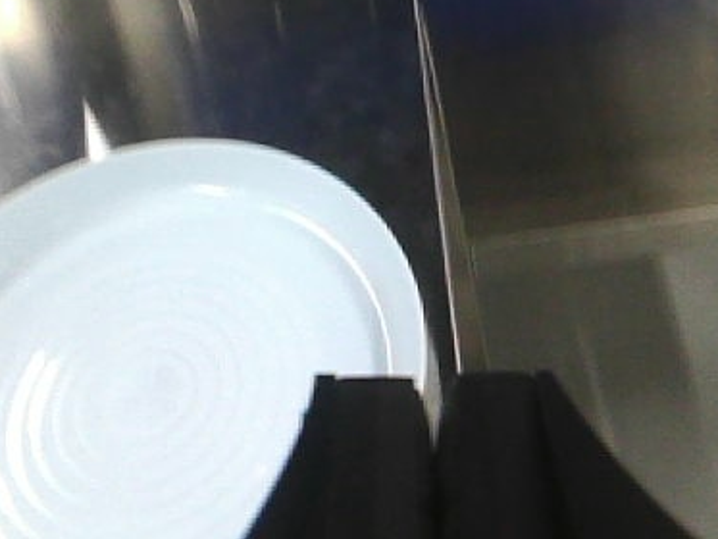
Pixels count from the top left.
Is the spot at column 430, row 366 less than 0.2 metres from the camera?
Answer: Nope.
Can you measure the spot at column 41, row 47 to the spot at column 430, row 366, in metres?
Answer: 0.242
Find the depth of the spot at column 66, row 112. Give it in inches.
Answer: 16.0
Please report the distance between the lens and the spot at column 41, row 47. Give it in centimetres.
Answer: 43.1
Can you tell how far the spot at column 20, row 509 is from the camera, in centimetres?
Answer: 31.1
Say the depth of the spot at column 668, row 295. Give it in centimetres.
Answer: 119.4
